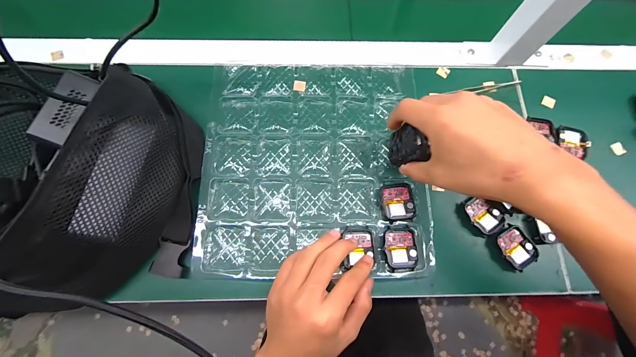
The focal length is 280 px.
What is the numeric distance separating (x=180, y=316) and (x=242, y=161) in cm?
80.5

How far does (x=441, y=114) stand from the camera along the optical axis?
0.744 feet

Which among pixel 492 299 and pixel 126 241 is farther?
pixel 492 299

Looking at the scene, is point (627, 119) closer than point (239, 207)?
No

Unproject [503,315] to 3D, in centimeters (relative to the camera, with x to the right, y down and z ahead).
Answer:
(65.6, 48.5, 97.3)

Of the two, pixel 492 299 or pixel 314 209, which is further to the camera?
pixel 492 299

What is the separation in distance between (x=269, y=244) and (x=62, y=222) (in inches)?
7.23

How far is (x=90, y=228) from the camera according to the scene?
0.245 m

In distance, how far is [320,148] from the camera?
34.5cm

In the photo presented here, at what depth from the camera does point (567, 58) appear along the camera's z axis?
39.7 cm

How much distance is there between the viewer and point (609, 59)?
0.399 m

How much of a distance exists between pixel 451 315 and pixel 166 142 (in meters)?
1.041

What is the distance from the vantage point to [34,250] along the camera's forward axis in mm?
232

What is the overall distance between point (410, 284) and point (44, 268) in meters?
0.357

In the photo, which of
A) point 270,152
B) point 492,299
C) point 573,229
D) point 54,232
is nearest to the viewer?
point 573,229

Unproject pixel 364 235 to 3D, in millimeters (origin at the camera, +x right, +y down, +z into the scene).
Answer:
(53, 65, 311)

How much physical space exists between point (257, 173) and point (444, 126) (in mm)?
211

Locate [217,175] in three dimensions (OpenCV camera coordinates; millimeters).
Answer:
(-121, -4, 330)

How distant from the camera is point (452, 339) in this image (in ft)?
3.063

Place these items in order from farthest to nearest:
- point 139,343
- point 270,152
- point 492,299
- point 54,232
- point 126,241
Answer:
point 492,299
point 139,343
point 270,152
point 126,241
point 54,232

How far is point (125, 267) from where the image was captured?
288 mm

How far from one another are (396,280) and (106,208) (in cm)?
29.9

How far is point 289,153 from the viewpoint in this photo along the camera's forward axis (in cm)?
34.2
